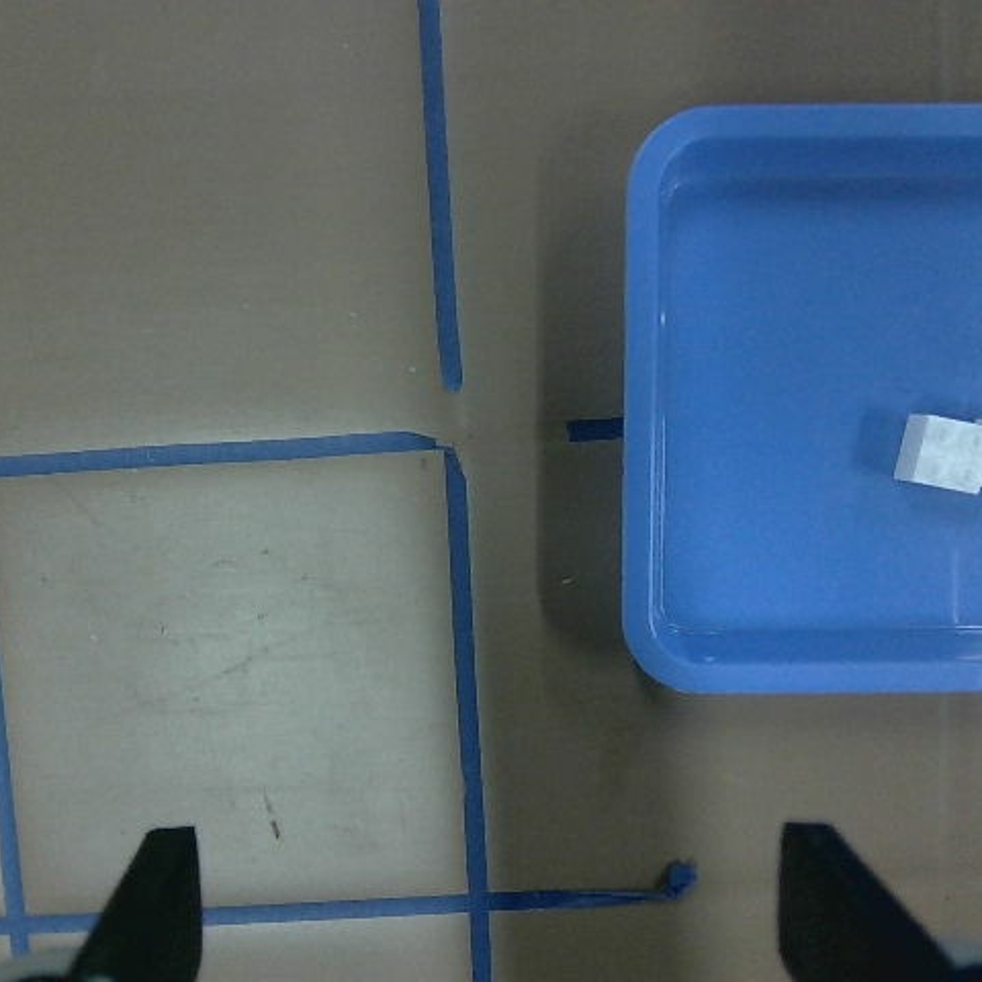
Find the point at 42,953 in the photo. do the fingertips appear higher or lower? Higher
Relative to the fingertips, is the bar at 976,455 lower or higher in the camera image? Higher
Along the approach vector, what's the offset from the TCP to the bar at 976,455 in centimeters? 28.5 cm
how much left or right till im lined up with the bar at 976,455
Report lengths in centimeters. 24.6 cm to the right
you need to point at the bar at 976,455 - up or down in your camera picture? Up
